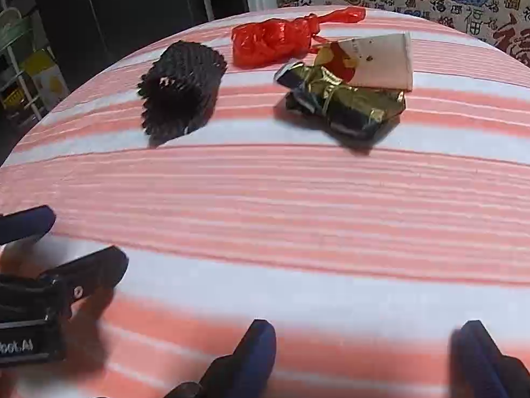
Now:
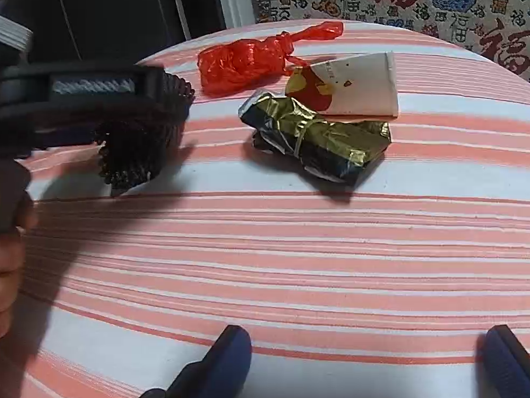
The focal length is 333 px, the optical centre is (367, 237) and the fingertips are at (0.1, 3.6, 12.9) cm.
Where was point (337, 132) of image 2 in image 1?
[360, 95]
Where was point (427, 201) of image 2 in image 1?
[436, 157]
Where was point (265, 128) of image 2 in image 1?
[298, 89]
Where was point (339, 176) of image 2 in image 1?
[360, 129]
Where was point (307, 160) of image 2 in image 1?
[333, 117]
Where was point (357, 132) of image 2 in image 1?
[377, 97]
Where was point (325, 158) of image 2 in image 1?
[349, 115]
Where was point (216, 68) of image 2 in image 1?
[249, 42]
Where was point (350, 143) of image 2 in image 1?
[371, 103]
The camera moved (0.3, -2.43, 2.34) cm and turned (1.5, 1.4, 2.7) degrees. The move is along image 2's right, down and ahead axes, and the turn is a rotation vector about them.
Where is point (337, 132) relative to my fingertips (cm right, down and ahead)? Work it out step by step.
Match in image 1: (360, 95)
Lens distortion: too large to triangulate
Depth ≈ 15.6 cm
Right of the camera ≈ -1.4 cm
Down from the camera ≈ -5.1 cm
From the fingertips = (right, down, depth) − fingertips = (-1.4, -5.1, 15.6) − (0.1, 3.6, 12.9) = (-1.5, -8.7, 2.7) cm
Between the fingers? no
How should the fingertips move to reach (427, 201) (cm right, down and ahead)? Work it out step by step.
Match in image 1: (436, 157)
Lens distortion: too large to triangulate
Depth ≈ 15.9 cm
Right of the camera = (x − centre x) × depth / focal length = (427 − 367) × 15.9 / 333 = 2.9 cm
Down from the camera = (y − centre y) × depth / focal length = (201 − 237) × 15.9 / 333 = -1.7 cm
From the fingertips = (right, down, depth) − fingertips = (2.9, -1.7, 15.9) − (0.1, 3.6, 12.9) = (2.8, -5.3, 3.0) cm
Between the fingers? no
